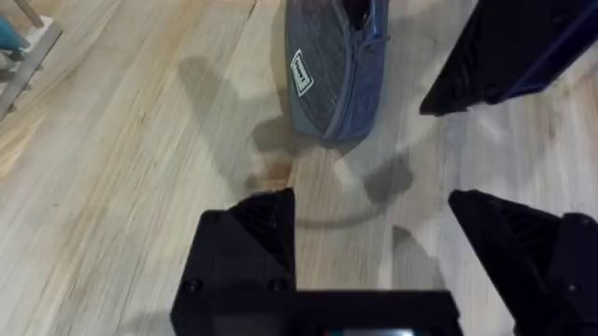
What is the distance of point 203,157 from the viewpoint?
306 mm

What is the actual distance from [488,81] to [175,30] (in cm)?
31.7

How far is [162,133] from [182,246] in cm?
10.8

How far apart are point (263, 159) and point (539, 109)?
0.300 metres

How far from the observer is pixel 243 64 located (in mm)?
352

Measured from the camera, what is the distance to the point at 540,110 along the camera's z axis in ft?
1.191

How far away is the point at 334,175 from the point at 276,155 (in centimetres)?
5.6

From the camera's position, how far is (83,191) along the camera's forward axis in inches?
11.18

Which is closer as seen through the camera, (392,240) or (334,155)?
(392,240)

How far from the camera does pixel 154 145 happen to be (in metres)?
0.307

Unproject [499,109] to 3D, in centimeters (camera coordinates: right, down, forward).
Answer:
(21.4, -6.5, 35.9)

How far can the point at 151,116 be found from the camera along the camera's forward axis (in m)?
0.318

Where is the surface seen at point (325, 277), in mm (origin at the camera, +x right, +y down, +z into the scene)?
(24, 86, 274)

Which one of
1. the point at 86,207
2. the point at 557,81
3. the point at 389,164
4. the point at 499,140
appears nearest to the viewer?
the point at 86,207

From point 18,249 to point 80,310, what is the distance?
0.233ft

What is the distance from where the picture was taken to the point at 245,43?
0.363m

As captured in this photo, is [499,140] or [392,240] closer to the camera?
[392,240]

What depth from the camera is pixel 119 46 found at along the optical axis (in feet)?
1.140

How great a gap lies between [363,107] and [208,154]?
0.142 metres

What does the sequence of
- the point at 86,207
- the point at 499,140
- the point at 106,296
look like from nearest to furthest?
the point at 106,296
the point at 86,207
the point at 499,140

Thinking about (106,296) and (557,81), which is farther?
(557,81)

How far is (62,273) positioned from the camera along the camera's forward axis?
258 mm

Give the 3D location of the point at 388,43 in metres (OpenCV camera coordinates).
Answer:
(0.103, -0.144, 0.382)
